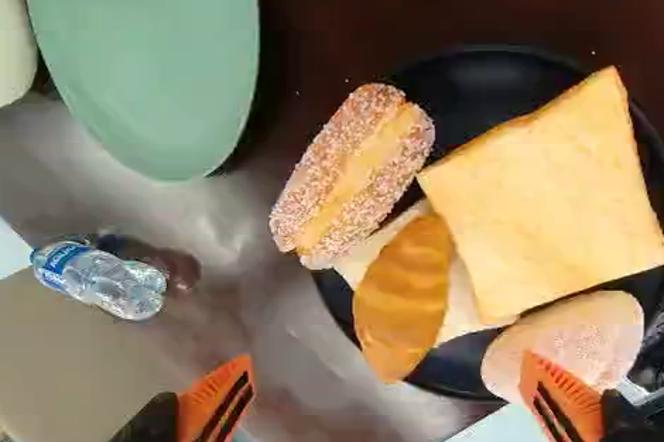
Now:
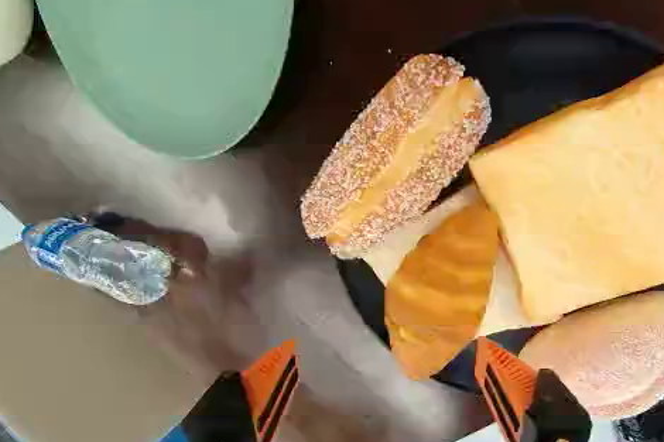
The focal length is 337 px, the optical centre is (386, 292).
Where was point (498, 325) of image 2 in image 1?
[458, 328]
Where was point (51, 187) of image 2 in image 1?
[57, 212]
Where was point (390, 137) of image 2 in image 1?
[340, 158]
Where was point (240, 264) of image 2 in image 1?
[230, 279]
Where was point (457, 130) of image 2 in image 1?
[400, 150]
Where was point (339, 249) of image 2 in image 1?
[307, 260]
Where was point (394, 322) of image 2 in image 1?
[362, 329]
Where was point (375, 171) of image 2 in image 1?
[329, 189]
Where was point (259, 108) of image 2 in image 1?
[235, 133]
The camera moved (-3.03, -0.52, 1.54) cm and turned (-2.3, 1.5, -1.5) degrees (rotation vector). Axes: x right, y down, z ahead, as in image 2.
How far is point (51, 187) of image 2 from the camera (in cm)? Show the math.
Same point in image 1: (57, 212)
Lens distortion: too large to triangulate
Depth by eye ~ 38.5 cm
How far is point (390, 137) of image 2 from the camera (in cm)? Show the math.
Same point in image 1: (340, 158)
Lens distortion: small
Corrected for the turn = (340, 158) rotated by (2.3, -1.5, 1.5) degrees = (334, 140)
Shift in x = 334 - 390 = -56 px
Pixels from centre = 334 - 386 = -52 px
Depth = (focal length * move right - pixels from centre * move ahead) / shift = (337 * (-3.03) - (-52) * 1.54) / (-56) = (-1021.11 - (-80.08)) / (-56) = -941.03 / (-56) = 16.8 cm
